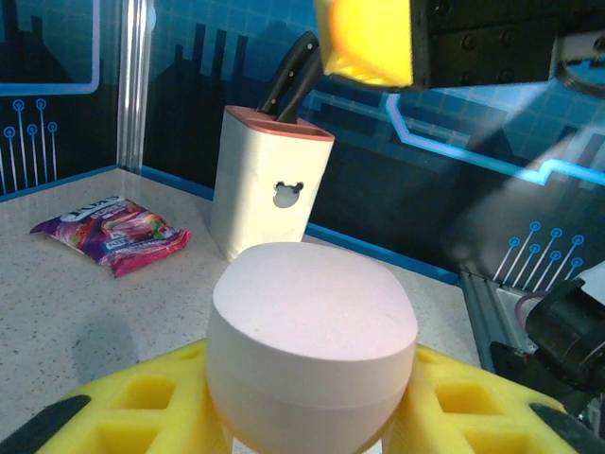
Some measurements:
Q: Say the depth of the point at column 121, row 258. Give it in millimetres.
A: 447 millimetres
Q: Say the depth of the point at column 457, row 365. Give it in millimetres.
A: 71 millimetres
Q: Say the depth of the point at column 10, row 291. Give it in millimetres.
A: 385 millimetres
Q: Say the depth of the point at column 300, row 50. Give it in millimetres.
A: 518 millimetres
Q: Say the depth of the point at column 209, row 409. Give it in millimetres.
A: 64 millimetres
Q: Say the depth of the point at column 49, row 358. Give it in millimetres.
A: 326 millimetres
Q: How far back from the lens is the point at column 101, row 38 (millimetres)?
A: 646 millimetres
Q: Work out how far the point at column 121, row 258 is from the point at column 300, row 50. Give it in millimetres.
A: 368 millimetres
